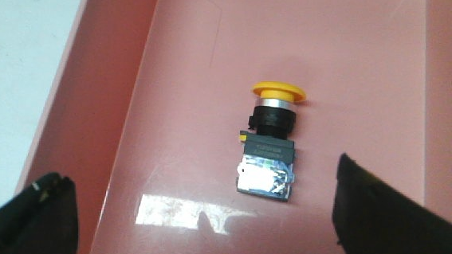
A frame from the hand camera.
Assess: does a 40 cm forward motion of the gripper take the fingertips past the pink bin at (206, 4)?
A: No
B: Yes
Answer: B
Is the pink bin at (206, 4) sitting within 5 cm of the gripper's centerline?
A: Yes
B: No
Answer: A
